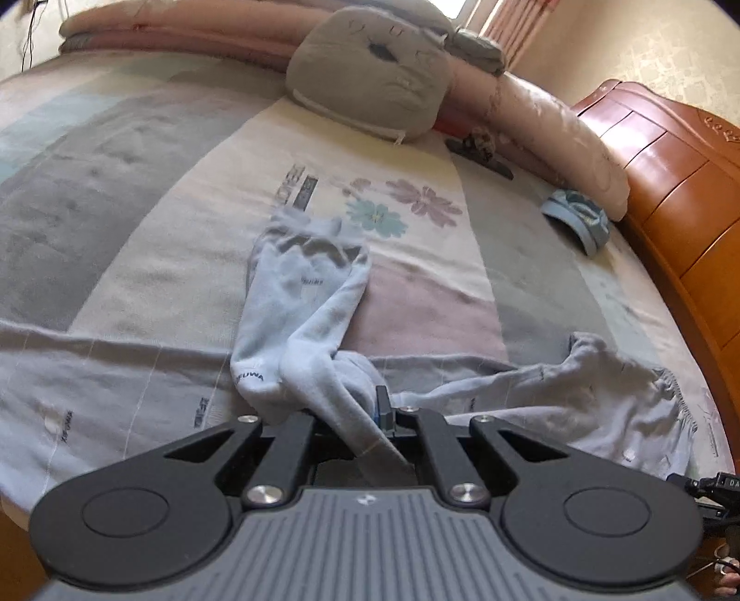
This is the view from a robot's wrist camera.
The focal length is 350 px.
excess range of pixel (321, 293) relative to pixel (168, 289) = 4.7 centimetres
farther one between pixel (215, 185) and pixel (604, 83) = pixel (604, 83)
range to pixel (152, 316) = 19.8 centimetres
pixel (604, 83) / pixel (321, 293) distance = 196.3 centimetres
pixel (215, 36) depth = 60.1 centimetres
line length pixel (215, 36) to pixel (152, 316) = 84.4 centimetres
pixel (458, 61) depth from viewpoint = 64.7 centimetres
pixel (168, 289) ↔ pixel (458, 61) distance = 81.3 centimetres
